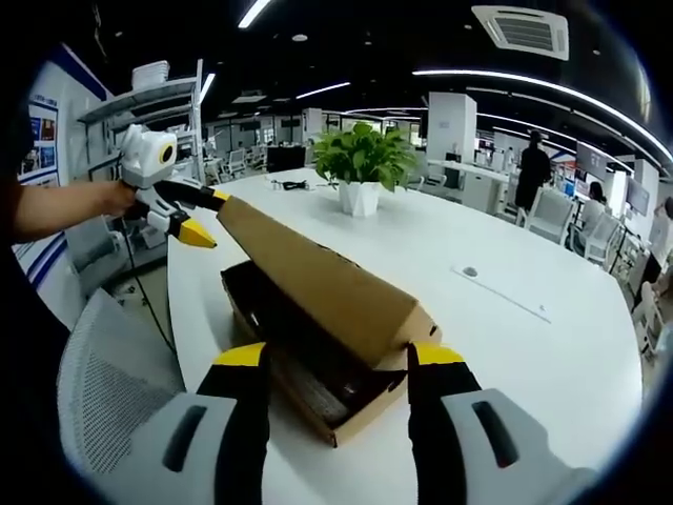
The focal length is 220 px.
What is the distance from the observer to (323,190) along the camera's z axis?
3.654ft

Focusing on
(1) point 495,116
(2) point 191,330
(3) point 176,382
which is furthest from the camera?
(1) point 495,116

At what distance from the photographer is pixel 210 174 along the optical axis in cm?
469.0

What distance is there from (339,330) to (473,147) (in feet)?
20.927

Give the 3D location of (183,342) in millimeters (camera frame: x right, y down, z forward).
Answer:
(-267, 161, 289)

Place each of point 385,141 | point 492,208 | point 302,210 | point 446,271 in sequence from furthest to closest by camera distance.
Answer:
point 492,208
point 302,210
point 385,141
point 446,271

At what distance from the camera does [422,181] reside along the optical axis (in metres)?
2.642

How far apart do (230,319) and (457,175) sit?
443.4 cm

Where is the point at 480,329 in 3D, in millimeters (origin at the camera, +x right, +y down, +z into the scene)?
(252, 143, 317)

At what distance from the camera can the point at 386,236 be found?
64.7cm

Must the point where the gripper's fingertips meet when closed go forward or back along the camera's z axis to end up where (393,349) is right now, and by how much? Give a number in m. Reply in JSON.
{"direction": "back", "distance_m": 0.025}

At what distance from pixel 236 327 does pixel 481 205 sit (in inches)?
128.48

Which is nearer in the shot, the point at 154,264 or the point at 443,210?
the point at 443,210

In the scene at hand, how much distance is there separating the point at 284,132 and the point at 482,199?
6126 millimetres

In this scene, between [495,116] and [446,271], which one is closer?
[446,271]

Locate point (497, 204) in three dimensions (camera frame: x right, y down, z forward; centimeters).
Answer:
(237.9, -66.8, 263.1)

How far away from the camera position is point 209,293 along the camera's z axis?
410 millimetres

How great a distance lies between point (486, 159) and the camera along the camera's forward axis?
13.981 ft

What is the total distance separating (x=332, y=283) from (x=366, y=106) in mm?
7099

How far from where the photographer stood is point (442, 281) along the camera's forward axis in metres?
0.447

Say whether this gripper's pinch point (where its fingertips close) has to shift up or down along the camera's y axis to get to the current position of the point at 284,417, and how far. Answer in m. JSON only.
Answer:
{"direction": "down", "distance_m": 0.150}

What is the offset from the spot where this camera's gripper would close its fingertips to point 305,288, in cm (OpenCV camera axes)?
(-3.2, -3.1, 1.0)

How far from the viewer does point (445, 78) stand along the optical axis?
11.379 ft

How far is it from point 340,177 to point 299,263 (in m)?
0.629

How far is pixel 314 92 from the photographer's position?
17.080 feet

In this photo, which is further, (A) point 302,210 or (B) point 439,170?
(B) point 439,170

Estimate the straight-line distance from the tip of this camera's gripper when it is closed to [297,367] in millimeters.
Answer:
131
